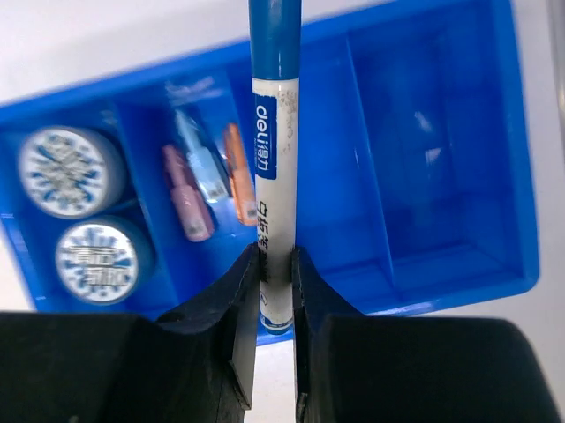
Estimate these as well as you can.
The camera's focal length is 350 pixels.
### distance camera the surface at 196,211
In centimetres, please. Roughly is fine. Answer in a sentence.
The z-distance from the camera to the surface at 196,211 is 29 cm.

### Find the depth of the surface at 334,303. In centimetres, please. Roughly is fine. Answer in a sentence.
The surface at 334,303 is at a depth of 8 cm.

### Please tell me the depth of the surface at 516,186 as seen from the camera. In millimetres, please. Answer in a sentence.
Looking through the camera, the surface at 516,186 is about 217 mm away.

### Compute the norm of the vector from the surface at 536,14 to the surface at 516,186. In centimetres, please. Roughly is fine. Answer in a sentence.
The estimated distance from the surface at 516,186 to the surface at 536,14 is 16 cm.

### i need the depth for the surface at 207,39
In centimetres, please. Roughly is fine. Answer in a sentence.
The surface at 207,39 sits 28 cm from the camera.

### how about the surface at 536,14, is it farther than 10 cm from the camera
Yes.

